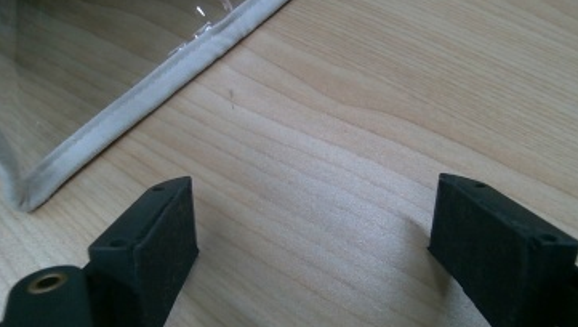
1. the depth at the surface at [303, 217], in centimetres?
Close to 11.6 centimetres.
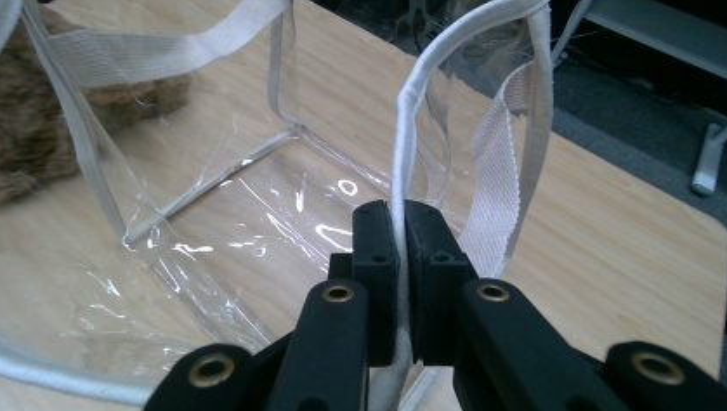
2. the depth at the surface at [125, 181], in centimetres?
Close to 33.1 centimetres.
